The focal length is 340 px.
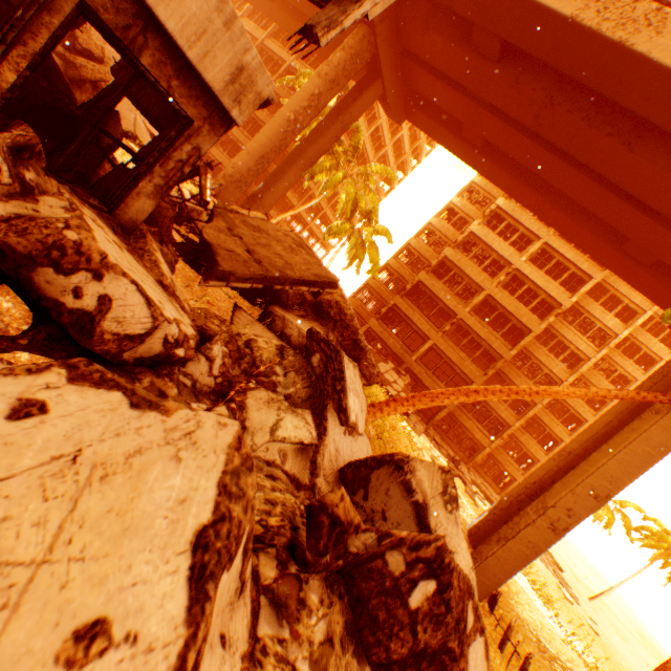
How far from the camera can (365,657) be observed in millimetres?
1974

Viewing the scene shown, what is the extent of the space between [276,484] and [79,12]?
4304 millimetres

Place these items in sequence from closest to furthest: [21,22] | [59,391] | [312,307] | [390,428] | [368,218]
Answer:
1. [59,391]
2. [21,22]
3. [312,307]
4. [390,428]
5. [368,218]

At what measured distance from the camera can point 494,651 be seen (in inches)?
475

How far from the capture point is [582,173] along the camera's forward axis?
17.1m

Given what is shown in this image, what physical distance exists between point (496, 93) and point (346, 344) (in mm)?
16908

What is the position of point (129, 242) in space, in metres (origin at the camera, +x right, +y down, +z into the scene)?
(-2.78, -1.25, 4.53)

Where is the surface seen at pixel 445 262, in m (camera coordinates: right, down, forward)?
(9.65, -6.42, 29.56)

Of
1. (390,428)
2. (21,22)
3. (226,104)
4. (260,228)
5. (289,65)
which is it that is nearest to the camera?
(21,22)

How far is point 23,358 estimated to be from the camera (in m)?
2.43

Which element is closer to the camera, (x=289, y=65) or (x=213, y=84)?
(x=213, y=84)

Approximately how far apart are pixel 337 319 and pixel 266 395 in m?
5.74

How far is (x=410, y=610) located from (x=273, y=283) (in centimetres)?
588

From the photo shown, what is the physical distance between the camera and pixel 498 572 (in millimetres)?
13328

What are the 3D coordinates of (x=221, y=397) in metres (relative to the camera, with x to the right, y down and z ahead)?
(-1.37, 0.75, 4.04)

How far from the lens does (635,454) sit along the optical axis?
41.6 feet

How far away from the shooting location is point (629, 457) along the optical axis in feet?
41.7

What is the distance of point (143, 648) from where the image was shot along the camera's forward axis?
1013 millimetres

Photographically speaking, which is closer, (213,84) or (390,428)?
(213,84)

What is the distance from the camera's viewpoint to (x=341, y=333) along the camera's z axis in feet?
32.2

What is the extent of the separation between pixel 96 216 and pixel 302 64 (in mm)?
40187

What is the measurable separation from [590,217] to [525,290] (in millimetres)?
11012

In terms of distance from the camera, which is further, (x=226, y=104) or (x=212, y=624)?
(x=226, y=104)
